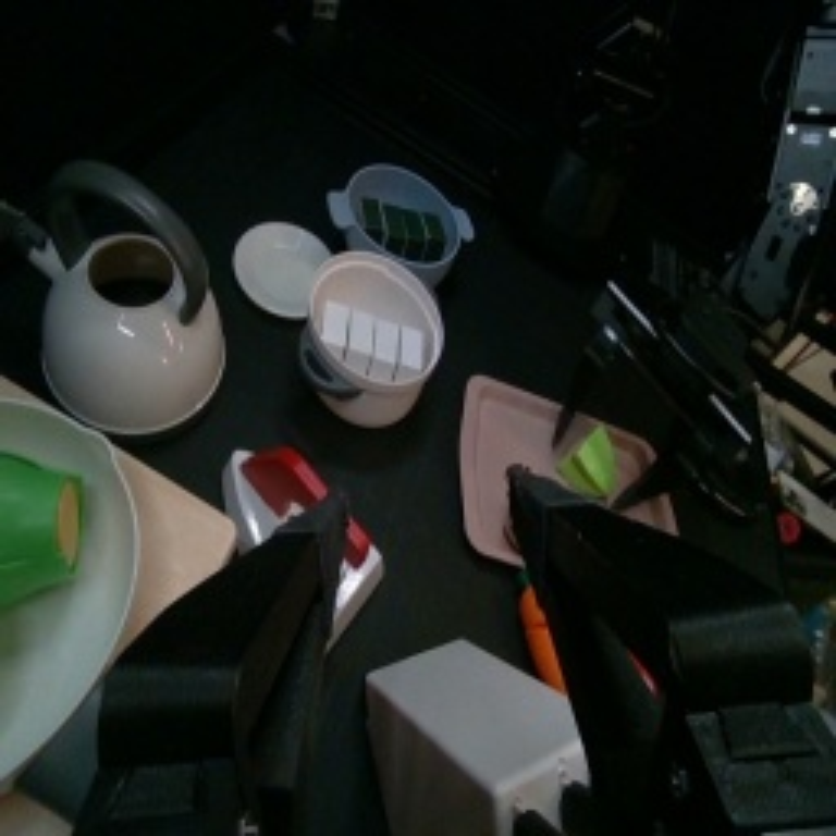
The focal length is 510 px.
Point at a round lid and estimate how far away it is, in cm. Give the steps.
Pixel: (282, 266)
Edge pixels: (262, 303), (292, 224)
Span in pixels = √((292 - 262)² + (303 - 224)²) = 85 px
Physical span ≈ 7.9 cm
Depth = focal length × physical span / span in pixels = 510 × 7.9 / 85 = 47.4 cm
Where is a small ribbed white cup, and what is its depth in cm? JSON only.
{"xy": [370, 331], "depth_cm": 41.6}
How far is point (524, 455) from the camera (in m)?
0.457
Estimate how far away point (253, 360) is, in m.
0.413
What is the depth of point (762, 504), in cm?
53.2
